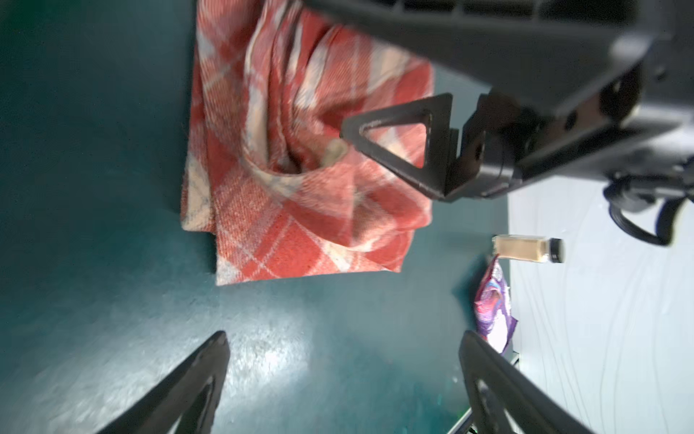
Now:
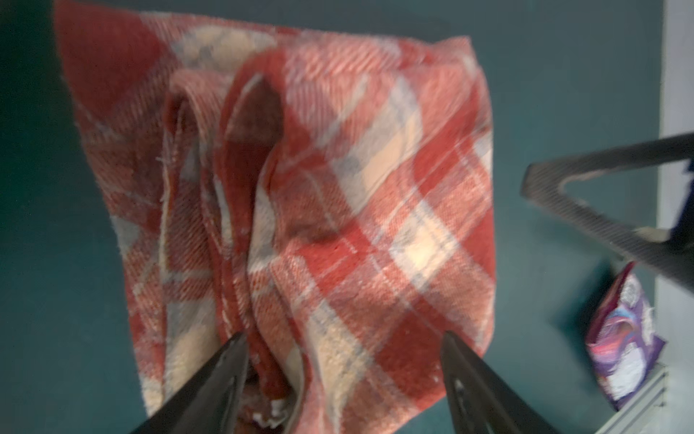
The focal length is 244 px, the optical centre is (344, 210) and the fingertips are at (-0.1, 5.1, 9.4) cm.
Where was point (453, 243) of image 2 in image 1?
[409, 160]
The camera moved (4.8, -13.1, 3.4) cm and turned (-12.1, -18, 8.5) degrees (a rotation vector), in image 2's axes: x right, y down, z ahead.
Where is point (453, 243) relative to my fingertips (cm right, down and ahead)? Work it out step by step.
Match in image 1: (409, 160)
Lens distortion: small
With the camera's turn undone = (409, 160) rotated by (12.1, 18, -8.5) degrees = (497, 72)
Shift in y = 72 - 243 = -171 px
Pixels from centre = 72 - 210 = -138 px
Depth = (focal length * move down - pixels from centre * move ahead) / shift = (244 * (-13.1) - (-138) * 3.4) / (-171) = (-3196.4 - (-469.2)) / (-171) = -2727.2 / (-171) = 15.9 cm
Right of the camera ~ 7.2 cm
Down from the camera ~ 2.0 cm
Offset = (right, down, depth) - fingertips = (7.2, 2.0, 15.9) - (-0.1, 5.1, 9.4) = (7.3, -3.1, 6.5) cm
If I closed now, would that point be between the fingertips? no
